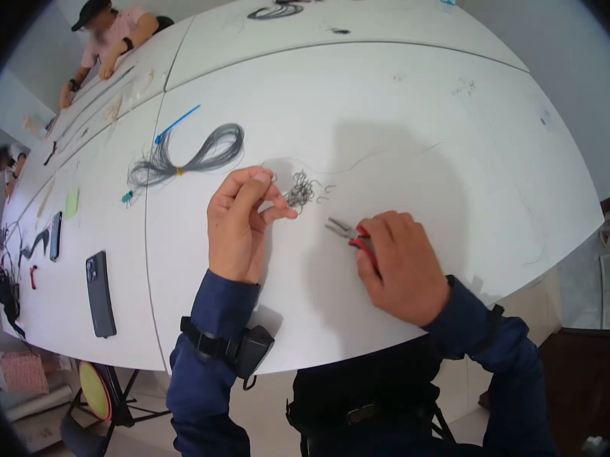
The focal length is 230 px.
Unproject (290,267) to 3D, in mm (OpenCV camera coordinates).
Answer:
(-19, 49, 294)

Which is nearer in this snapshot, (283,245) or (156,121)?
(283,245)

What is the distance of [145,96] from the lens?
422 millimetres

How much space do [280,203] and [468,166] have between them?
320 mm

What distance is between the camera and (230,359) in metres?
0.231

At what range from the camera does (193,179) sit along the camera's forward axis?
1.106ft

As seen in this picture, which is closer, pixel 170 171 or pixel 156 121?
pixel 170 171

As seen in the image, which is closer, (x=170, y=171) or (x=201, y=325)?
(x=201, y=325)

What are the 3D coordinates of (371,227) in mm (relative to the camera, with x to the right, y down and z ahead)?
(75, -2, 258)

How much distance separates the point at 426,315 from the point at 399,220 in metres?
0.108

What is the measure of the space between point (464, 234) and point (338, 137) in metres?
0.242

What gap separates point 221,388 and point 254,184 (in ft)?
0.796

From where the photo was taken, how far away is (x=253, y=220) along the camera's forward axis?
0.267 metres

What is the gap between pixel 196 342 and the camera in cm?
21.4

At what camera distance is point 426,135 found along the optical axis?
341 mm

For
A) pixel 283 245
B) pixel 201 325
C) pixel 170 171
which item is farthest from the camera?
pixel 170 171

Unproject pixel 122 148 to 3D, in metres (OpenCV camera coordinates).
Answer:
(-0.424, -0.191, 0.394)

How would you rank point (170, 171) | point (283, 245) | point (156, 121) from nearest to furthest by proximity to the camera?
point (283, 245) < point (170, 171) < point (156, 121)

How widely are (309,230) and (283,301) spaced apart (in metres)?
0.097

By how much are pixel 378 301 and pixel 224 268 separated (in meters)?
0.165

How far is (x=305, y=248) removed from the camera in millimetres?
295

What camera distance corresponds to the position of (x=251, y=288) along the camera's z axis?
253 millimetres

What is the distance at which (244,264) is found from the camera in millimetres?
227
